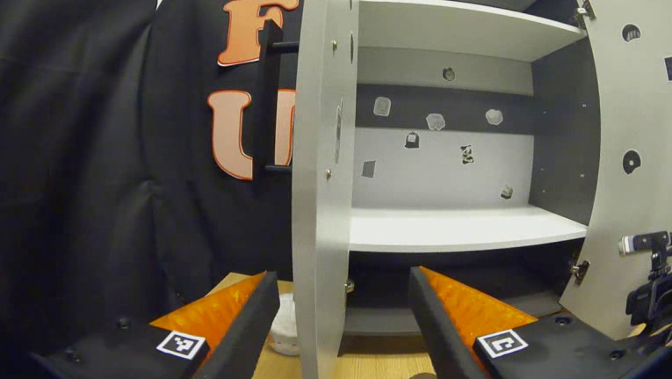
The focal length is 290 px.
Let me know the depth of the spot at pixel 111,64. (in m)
0.650 metres

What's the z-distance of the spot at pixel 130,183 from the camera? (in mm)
821 millimetres

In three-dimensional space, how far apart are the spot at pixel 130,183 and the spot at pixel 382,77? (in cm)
94.1 centimetres

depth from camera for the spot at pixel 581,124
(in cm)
43.5 centimetres

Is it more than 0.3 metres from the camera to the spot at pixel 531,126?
yes

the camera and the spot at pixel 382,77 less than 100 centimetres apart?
yes

